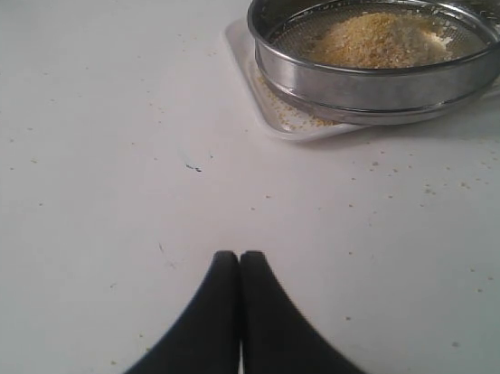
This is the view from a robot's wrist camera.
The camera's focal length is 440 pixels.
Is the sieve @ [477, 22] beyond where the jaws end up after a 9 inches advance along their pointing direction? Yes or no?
Yes
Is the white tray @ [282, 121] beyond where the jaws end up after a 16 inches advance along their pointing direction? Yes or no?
No
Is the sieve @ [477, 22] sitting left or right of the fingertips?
Right
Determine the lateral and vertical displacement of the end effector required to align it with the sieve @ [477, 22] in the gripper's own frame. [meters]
Right: 0.211 meters, then up: 0.051 meters
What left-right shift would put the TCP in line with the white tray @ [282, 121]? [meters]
Right: 0.038 meters
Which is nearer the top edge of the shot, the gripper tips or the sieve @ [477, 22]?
The sieve @ [477, 22]
